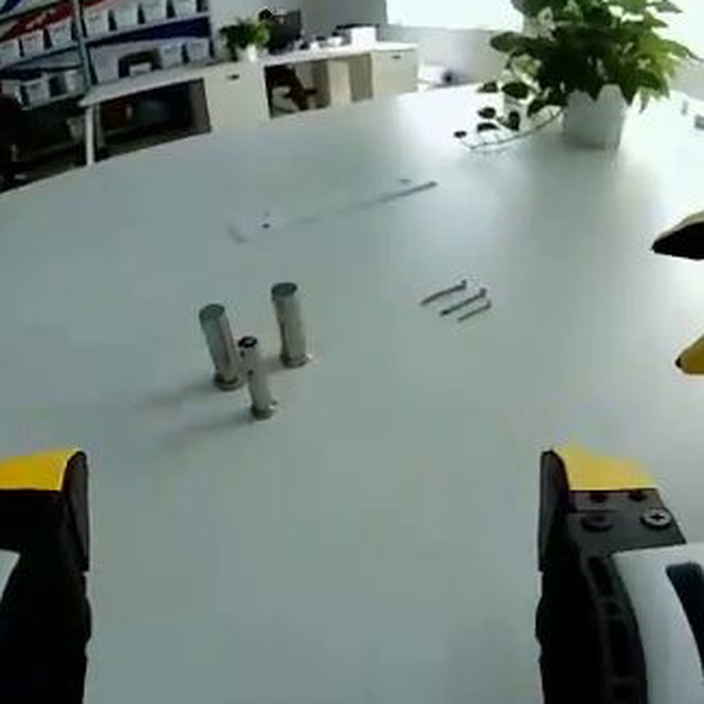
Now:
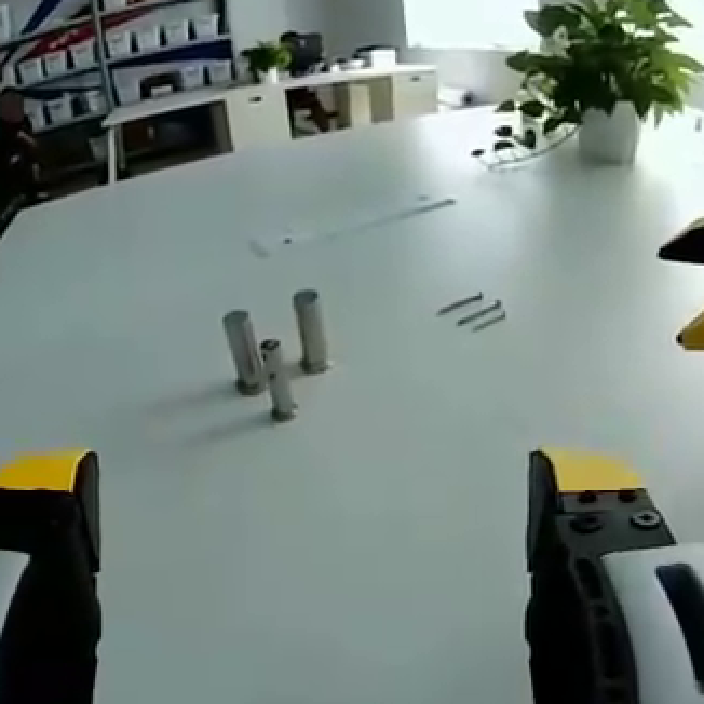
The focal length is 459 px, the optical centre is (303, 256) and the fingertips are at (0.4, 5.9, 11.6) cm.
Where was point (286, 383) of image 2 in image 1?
[265, 379]
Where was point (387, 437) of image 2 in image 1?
[370, 433]
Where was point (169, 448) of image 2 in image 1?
[152, 445]
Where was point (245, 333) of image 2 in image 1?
[221, 328]
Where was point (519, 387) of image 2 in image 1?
[505, 380]
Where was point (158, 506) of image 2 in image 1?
[143, 505]
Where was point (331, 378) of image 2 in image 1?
[312, 372]
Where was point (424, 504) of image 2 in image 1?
[409, 501]
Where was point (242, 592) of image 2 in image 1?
[229, 592]
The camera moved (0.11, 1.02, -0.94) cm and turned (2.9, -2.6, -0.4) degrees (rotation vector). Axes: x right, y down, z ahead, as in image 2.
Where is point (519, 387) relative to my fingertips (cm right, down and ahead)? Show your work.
Match in image 1: (505, 380)
Lens distortion: too large to triangulate
Depth ≈ 30.3 cm
Right of the camera ≈ 16.0 cm
Down from the camera ≈ 9.7 cm
Offset = (right, down, depth) - fingertips = (16.0, 9.7, 30.3) - (0.4, 5.9, 11.6) = (15.6, 3.8, 18.7) cm
Is that point where the fingertips would close? no
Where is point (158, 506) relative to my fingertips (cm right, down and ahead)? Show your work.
Match in image 1: (143, 505)
Lens distortion: too large to triangulate
Depth ≈ 24.9 cm
Right of the camera ≈ -9.2 cm
Down from the camera ≈ 15.9 cm
Offset = (right, down, depth) - fingertips = (-9.2, 15.9, 24.9) - (0.4, 5.9, 11.6) = (-9.6, 10.0, 13.3) cm
Is that point where the fingertips would close? no
